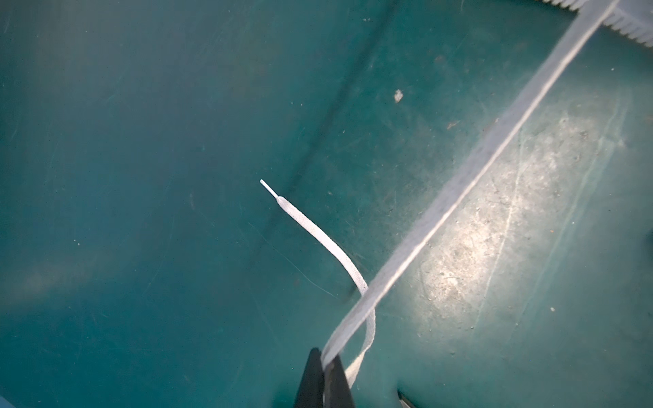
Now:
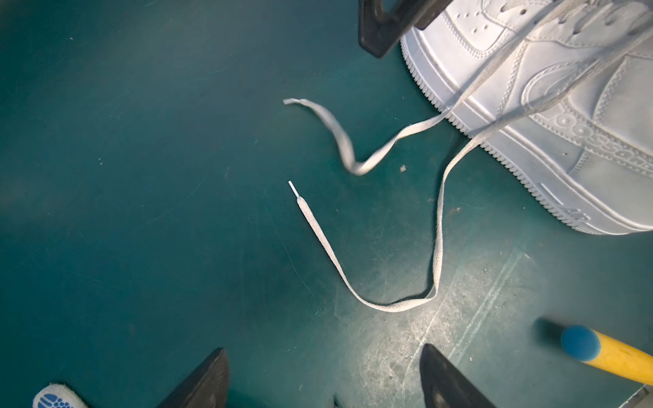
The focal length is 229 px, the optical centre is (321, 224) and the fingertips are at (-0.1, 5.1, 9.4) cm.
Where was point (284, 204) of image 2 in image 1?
[266, 211]
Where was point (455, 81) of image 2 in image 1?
out of view
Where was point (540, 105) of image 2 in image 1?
out of view
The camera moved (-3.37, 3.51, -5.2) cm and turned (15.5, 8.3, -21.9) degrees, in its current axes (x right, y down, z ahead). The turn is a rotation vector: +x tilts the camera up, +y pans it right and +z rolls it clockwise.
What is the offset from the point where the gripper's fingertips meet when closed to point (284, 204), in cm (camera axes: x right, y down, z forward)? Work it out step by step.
In image 1: (266, 211)
Lens distortion: small
Corrected for the turn = (266, 211) rotated by (-15.5, -8.3, 21.9) degrees = (227, 246)
Parallax in x = 227 - 284 = -57 px
Pixels from centre = 227 - 321 = -94 px
Depth = (focal length · move right - pixels from centre · move ahead) / parallax = (229 · (-3.37) - (-94) · (-5.2)) / (-57) = (-771.73 - 488.8) / (-57) = -1260.53 / (-57) = 22.1 cm
Right of the camera = (x - centre x) · depth / focal length = (284 - 321) · 22.1 / 229 = -3.6 cm
Down from the camera = (y - centre y) · depth / focal length = (204 - 224) · 22.1 / 229 = -1.9 cm
From the fingertips = (right, down, depth) - fingertips = (-3.6, -1.9, 22.1) - (-0.1, 5.1, 9.4) = (-3.5, -7.0, 12.7) cm
If I closed now, would that point be between the fingertips? no
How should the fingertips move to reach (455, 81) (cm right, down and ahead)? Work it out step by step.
In image 1: out of view, so can't triangulate
Depth ≈ 19.9 cm
Right of the camera ≈ 11.6 cm
Down from the camera ≈ -11.7 cm
From the fingertips = (right, down, depth) - fingertips = (11.6, -11.7, 19.9) - (-0.1, 5.1, 9.4) = (11.7, -16.8, 10.5) cm
If I closed now, would that point be between the fingertips? no
